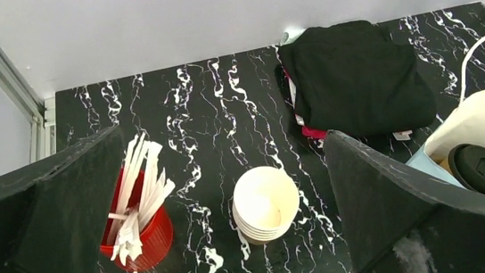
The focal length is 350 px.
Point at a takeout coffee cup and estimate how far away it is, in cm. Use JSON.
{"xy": [267, 194], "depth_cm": 47.0}
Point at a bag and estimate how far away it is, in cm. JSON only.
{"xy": [480, 121], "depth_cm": 51.5}
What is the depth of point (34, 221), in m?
0.081
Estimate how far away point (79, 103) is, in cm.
72.1
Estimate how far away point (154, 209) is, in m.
0.436
